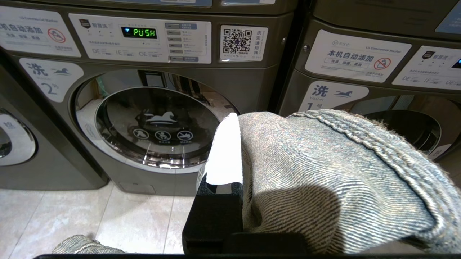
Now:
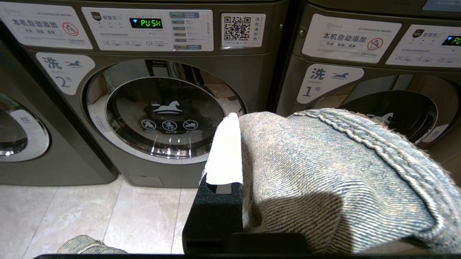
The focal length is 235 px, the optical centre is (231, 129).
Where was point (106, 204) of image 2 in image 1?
[95, 211]
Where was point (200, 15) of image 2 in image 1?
[197, 27]
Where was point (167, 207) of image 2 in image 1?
[158, 215]
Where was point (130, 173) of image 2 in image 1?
[121, 180]
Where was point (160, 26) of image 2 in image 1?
[155, 36]
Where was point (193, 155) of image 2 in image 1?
[186, 165]
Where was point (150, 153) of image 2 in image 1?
[141, 162]
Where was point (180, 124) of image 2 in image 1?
[174, 135]
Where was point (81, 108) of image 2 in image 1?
[69, 116]
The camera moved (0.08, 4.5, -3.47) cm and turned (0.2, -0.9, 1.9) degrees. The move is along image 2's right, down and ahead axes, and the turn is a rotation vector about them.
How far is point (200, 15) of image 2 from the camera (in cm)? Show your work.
In image 1: (197, 27)
Lens distortion: small
With the camera's turn undone = (197, 27) rotated by (-0.2, 0.9, -1.9) degrees = (197, 29)
Shift in y = 29 − 15 = 14 px
Pixels from centre = 29 − 129 = -100 px
Depth = (focal length × move down − pixels from centre × move ahead) ÷ shift = (235 × 4.5 − (-100) × (-3.47)) ÷ 14 = (1057.5 − 347) ÷ 14 = 710.5 ÷ 14 = 50.8 cm
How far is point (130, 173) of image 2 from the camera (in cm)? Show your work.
In image 1: (121, 180)
Lens distortion: small
With the camera's turn undone = (121, 180) rotated by (-0.2, 0.9, -1.9) degrees = (127, 184)
Shift in y = 184 − 173 = 11 px
Pixels from centre = 184 − 129 = 55 px
Depth = (focal length × move down − pixels from centre × move ahead) ÷ shift = (235 × 4.5 − 55 × (-3.47)) ÷ 11 = (1057.5 − (-190.85)) ÷ 11 = 1248.35 ÷ 11 = 113.5 cm
